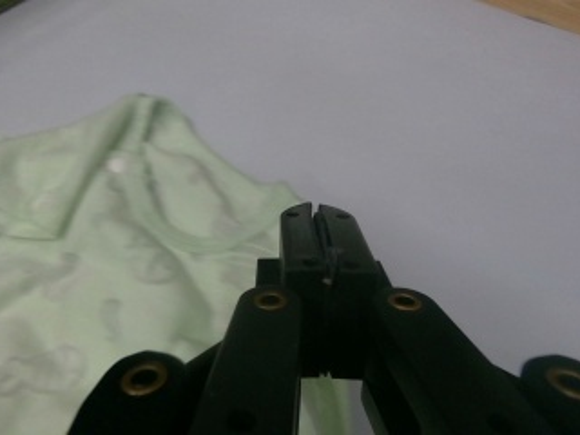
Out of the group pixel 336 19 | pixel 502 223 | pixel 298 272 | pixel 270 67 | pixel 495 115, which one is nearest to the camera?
pixel 298 272

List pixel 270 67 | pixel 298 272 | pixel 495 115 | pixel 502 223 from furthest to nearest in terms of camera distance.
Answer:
pixel 270 67, pixel 495 115, pixel 502 223, pixel 298 272

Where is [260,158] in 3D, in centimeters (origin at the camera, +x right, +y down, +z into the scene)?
(-1.7, -3.4, 22.4)

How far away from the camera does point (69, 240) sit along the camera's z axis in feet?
0.610

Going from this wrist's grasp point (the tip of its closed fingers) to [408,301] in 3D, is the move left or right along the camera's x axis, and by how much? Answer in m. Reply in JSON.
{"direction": "right", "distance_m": 0.018}

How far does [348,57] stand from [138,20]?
0.542 feet

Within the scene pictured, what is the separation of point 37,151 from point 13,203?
0.106 ft

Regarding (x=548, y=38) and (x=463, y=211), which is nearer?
(x=463, y=211)

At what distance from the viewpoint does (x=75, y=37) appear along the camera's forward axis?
291 mm

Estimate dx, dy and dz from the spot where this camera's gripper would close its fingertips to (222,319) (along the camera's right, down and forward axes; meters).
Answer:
(-0.034, 0.038, 0.056)

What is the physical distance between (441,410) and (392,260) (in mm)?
143

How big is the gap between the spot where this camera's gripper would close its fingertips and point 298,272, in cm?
3.5

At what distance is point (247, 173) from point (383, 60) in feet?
0.413

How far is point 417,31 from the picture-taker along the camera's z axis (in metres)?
0.280

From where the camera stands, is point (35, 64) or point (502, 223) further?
point (35, 64)

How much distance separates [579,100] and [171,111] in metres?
0.243

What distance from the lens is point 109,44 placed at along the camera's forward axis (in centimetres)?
28.4

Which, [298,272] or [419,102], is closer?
[298,272]

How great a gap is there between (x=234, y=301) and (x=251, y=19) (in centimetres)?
22.2

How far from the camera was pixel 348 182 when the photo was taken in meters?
0.214

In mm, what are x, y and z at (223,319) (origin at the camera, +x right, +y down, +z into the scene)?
(-29, 44, 169)

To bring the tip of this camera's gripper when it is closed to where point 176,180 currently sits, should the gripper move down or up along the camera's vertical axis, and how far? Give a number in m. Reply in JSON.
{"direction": "up", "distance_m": 0.026}

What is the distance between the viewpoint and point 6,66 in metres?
0.276

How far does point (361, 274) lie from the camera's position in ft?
0.255

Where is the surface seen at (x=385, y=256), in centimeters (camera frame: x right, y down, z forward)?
(4.5, 1.9, 19.1)

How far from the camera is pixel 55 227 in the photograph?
0.186 metres

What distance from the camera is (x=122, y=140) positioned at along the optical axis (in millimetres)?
217
